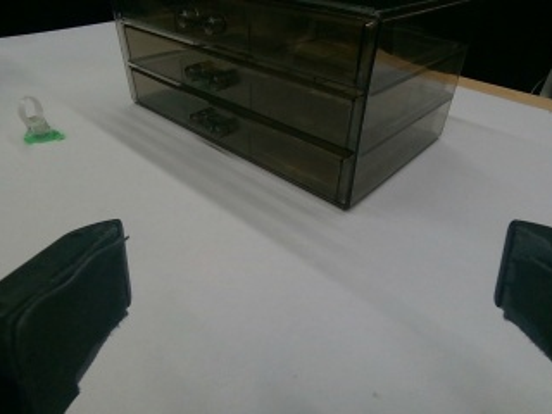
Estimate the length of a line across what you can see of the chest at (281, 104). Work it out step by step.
Actual span ≈ 25.1 cm
Edges: (140, 104), (449, 104)
Apparent span = 449 − 140 = 309 px
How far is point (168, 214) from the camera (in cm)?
21.5
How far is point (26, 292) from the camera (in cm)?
5.8
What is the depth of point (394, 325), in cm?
15.8
